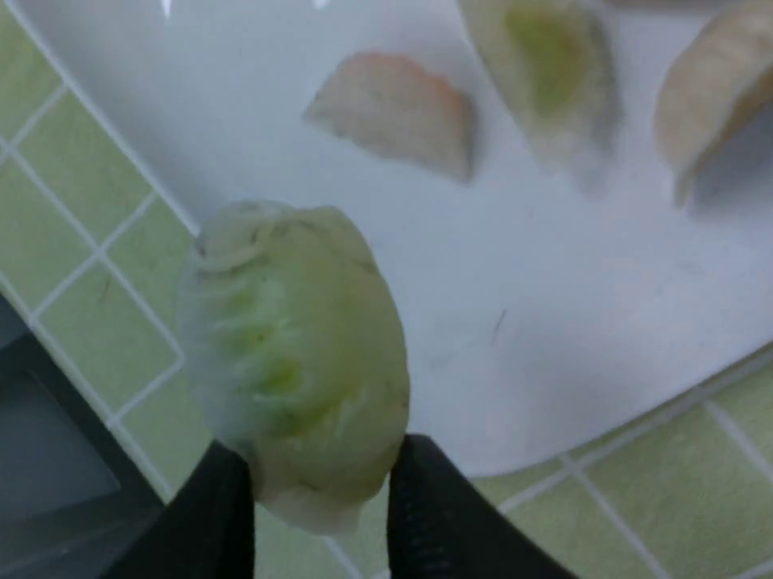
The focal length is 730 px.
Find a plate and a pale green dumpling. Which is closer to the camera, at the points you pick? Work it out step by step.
Plate: pixel (586, 296), depth ≈ 18.6 cm
Pale green dumpling: pixel (289, 326), depth ≈ 9.8 cm
Comparison: 9.8 < 18.6
Closer: pale green dumpling
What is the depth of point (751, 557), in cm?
19.2
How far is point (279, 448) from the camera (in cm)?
10.0
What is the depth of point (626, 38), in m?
0.17
